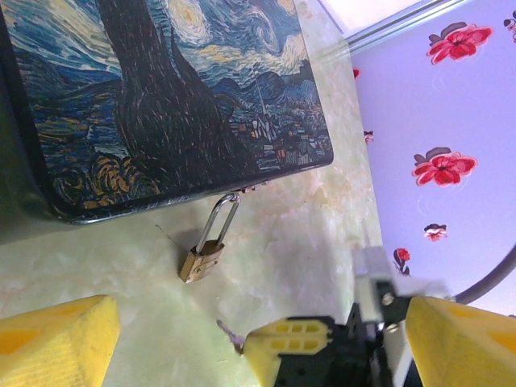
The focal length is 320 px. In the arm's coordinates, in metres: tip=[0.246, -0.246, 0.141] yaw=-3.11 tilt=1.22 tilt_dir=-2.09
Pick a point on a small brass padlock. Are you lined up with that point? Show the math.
Small brass padlock: at (201, 260)
Where the gripper would land if lowered vertically: (169, 298)
Offset right in the image ≈ 0.072 m
Offset up in the image ≈ 0.035 m
Image right, in the arm's axes = (cos(yaw), sin(yaw)) = (cos(-3.11), sin(-3.11)) = (-1.000, -0.032)
Image up, in the arm's axes = (-sin(yaw), cos(yaw)) = (0.032, -1.000)
Move = offset right × image right + offset up × image up = 0.072 × (-1.000, -0.032) + 0.035 × (0.032, -1.000) = (-0.071, -0.037) m
Goal = tip + move = (0.246, -0.246) + (-0.071, -0.037) = (0.175, -0.283) m
Distance to move = √((-0.071)² + (-0.037)²) = 0.080 m
Lined up (within 0.02 m)? 0.080 ≥ 0.02, so no
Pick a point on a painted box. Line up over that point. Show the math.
Painted box: at (161, 97)
Where the gripper would land if lowered vertically: (169, 298)
Offset right in the image ≈ -0.019 m
Offset up in the image ≈ 0.080 m
Image right, in the arm's axes = (cos(yaw), sin(yaw)) = (cos(-3.11), sin(-3.11)) = (-1.000, -0.032)
Image up, in the arm's axes = (-sin(yaw), cos(yaw)) = (0.032, -1.000)
Move = offset right × image right + offset up × image up = -0.019 × (-1.000, -0.032) + 0.080 × (0.032, -1.000) = (0.022, -0.079) m
Goal = tip + move = (0.246, -0.246) + (0.022, -0.079) = (0.268, -0.325) m
Distance to move = √(0.022² + (-0.079)²) = 0.082 m
Lined up to begin with (within 0.02 m)? 0.082 ≥ 0.02, so no
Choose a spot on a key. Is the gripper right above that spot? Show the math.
Key: at (228, 332)
Where the gripper would land if lowered vertically: (169, 298)
Offset right in the image ≈ 0.132 m
Offset up in the image ≈ -0.010 m
Image right, in the arm's axes = (cos(yaw), sin(yaw)) = (cos(-3.11), sin(-3.11)) = (-1.000, -0.032)
Image up, in the arm's axes = (-sin(yaw), cos(yaw)) = (0.032, -1.000)
Move = offset right × image right + offset up × image up = 0.132 × (-1.000, -0.032) + (-0.010) × (0.032, -1.000) = (-0.132, 0.006) m
Goal = tip + move = (0.246, -0.246) + (-0.132, 0.006) = (0.114, -0.240) m
Distance to move = √((-0.132)² + 0.006²) = 0.132 m
Lined up (within 0.02 m)? 0.132 ≥ 0.02, so no
